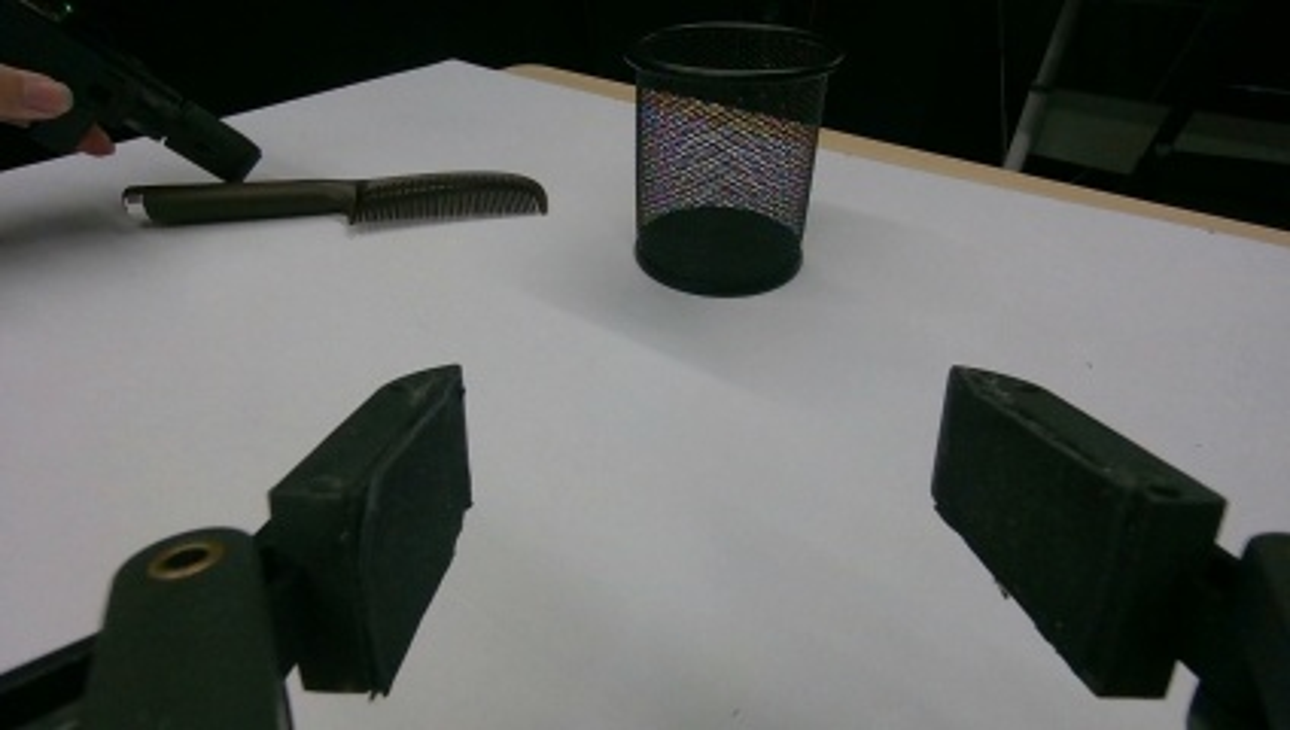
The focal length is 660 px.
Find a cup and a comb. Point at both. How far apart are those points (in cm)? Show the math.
Cup: pixel (731, 77), depth: about 24.0 cm
Comb: pixel (442, 196), depth: about 36.2 cm
Gap across the image: about 14.3 cm
Depth gap = 36.2 - 24.0 = 12.2 cm
Total distance = sqrt(gap across the image^2 + depth gap^2) = sqrt(14.3^2 + 12.2^2) = 18.8 cm
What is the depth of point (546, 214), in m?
0.369
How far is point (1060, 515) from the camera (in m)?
0.073
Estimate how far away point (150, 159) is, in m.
0.425
